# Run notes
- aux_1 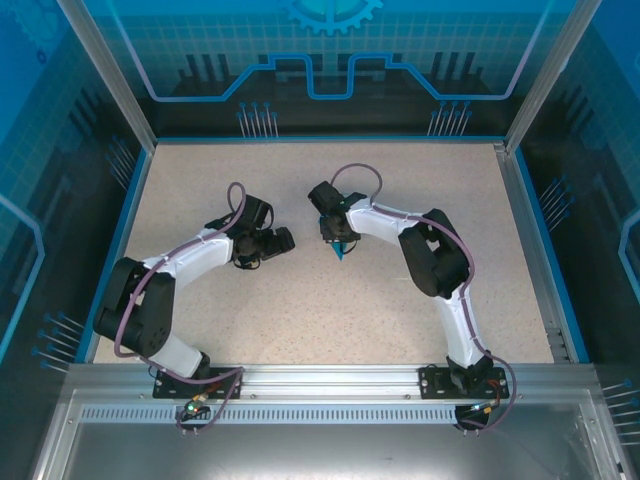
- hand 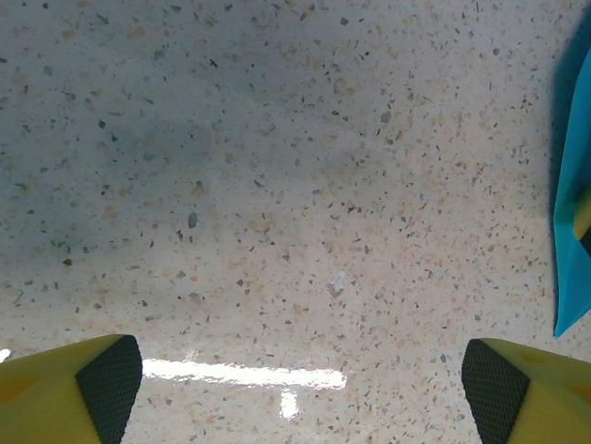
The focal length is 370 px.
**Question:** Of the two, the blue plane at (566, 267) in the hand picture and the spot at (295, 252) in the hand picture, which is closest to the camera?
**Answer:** the spot at (295, 252) in the hand picture

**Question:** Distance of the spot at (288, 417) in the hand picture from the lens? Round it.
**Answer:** about 15 centimeters

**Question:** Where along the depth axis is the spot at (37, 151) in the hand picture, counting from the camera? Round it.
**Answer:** about 11 centimeters

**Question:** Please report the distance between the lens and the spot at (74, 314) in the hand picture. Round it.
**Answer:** about 12 centimeters

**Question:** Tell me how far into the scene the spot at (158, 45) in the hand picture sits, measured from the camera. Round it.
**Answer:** about 12 centimeters

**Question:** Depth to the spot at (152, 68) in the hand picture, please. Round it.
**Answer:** about 12 centimeters

